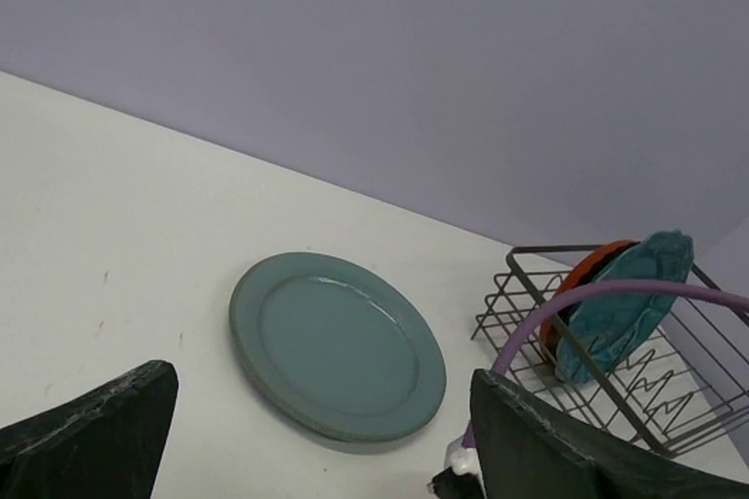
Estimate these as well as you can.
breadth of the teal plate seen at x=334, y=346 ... 214 millimetres
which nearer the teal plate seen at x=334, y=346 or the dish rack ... the teal plate
